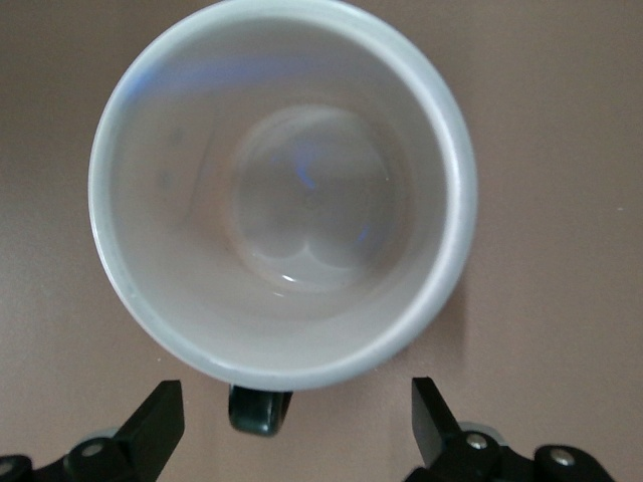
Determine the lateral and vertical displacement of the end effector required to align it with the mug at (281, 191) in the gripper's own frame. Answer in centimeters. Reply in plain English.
Shift 0.8 cm left and 8.1 cm up.
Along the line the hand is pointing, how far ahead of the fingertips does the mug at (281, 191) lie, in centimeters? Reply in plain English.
Something like 2.5 cm.
